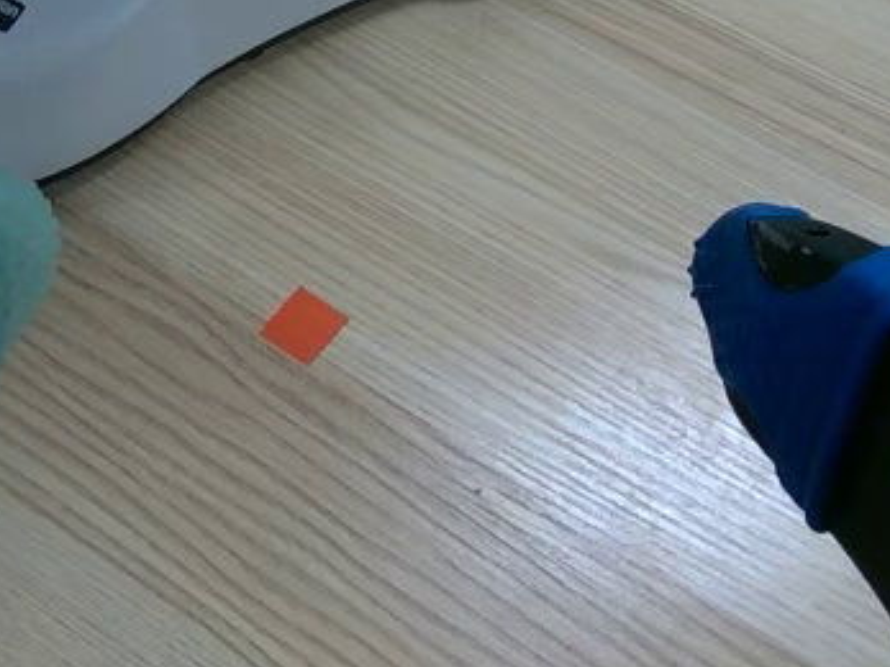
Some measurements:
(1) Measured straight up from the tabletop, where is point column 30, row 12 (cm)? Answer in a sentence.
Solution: Its height is 5.8 cm.
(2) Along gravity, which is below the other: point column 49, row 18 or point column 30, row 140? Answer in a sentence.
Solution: Point column 30, row 140 is lower.
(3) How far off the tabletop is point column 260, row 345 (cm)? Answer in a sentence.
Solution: Its height is 0.0 cm.
